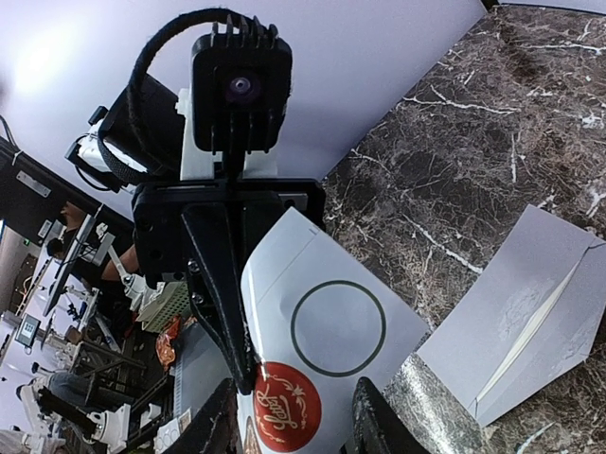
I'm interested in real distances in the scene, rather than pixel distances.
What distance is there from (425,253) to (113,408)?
295.7cm

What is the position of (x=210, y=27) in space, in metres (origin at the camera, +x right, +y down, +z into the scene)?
(-0.160, -0.384, 0.530)

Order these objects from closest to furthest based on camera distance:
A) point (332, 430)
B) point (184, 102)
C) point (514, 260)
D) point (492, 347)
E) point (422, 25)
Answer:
point (332, 430) < point (184, 102) < point (492, 347) < point (514, 260) < point (422, 25)

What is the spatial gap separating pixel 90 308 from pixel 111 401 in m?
1.197

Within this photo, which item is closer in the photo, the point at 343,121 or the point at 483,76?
the point at 483,76

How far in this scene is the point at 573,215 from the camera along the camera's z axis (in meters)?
0.261

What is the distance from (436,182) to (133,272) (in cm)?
127.0

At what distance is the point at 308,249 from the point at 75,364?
335.5 cm

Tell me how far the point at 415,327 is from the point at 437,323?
281 mm

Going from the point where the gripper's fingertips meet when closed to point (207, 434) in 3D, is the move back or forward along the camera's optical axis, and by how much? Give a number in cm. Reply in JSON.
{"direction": "back", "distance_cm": 3.1}

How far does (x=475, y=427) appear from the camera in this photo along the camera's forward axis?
23.8cm

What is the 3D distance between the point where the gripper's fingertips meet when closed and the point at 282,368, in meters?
0.009

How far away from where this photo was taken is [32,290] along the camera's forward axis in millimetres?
2947

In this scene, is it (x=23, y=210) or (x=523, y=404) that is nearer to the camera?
(x=523, y=404)

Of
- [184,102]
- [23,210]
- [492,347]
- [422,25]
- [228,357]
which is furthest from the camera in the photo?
[23,210]

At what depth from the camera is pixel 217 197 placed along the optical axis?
0.491ft

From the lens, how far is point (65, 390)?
2026 millimetres

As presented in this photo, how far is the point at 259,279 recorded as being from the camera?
0.110 m

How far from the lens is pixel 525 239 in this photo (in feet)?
0.971

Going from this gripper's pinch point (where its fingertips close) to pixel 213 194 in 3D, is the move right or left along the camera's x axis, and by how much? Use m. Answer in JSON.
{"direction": "left", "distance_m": 0.039}

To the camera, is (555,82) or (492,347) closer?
(492,347)

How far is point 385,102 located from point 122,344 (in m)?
3.626

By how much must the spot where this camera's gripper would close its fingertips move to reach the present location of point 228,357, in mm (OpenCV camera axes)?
(-25, -2, 23)

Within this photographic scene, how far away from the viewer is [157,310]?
0.842m

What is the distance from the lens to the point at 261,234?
136mm

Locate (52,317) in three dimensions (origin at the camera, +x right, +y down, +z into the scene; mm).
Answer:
(-2560, 951, 2695)

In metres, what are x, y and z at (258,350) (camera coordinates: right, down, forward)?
(-0.011, 0.040, 0.100)
